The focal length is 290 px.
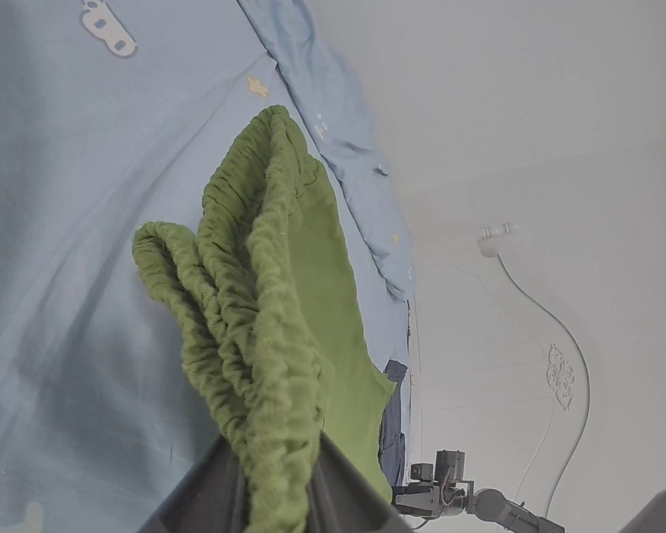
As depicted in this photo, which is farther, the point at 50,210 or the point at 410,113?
the point at 410,113

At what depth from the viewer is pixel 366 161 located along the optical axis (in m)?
0.581

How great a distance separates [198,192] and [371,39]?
1.424 metres

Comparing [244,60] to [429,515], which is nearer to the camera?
[244,60]

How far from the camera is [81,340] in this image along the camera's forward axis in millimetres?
83

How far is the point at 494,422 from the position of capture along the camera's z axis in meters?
0.844

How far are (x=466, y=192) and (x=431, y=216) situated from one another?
264 millimetres

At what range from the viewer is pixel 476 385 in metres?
0.941

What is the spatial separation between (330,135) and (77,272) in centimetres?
45.0

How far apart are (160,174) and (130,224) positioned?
4.1cm

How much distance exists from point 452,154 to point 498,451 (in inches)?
57.97

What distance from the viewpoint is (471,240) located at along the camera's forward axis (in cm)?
133.1

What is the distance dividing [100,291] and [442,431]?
1078 millimetres

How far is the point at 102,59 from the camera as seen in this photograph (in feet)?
0.344

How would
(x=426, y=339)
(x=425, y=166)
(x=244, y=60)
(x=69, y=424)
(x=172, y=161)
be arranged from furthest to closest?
1. (x=425, y=166)
2. (x=426, y=339)
3. (x=244, y=60)
4. (x=172, y=161)
5. (x=69, y=424)

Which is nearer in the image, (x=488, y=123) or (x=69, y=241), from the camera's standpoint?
(x=69, y=241)

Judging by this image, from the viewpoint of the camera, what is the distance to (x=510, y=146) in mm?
1505

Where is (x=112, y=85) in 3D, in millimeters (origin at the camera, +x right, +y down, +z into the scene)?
(-116, -104, 112)

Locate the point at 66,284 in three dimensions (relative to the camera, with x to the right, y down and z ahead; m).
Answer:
(-0.102, 0.006, 0.080)

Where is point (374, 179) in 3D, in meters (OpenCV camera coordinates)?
(0.094, -0.189, 0.625)

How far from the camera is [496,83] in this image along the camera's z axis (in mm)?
1251

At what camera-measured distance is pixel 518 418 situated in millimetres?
821

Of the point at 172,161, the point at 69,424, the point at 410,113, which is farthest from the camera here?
the point at 410,113
